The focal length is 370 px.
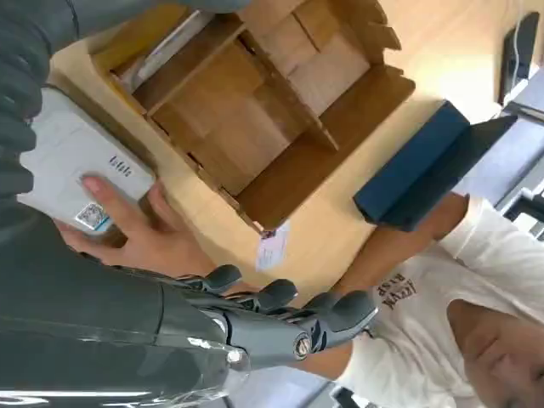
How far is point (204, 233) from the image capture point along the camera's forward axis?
1.573 ft

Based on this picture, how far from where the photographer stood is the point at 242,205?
35.1 cm

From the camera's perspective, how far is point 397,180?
0.635 m

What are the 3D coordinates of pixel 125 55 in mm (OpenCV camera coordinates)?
(-104, -105, 262)

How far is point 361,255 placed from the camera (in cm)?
77.3

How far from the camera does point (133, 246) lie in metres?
0.349

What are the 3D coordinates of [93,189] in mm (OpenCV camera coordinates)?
(-156, -13, 325)

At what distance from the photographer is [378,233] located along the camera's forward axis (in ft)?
2.484

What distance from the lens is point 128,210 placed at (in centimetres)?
34.6

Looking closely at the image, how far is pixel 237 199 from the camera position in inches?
14.12

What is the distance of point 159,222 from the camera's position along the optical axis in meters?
0.377
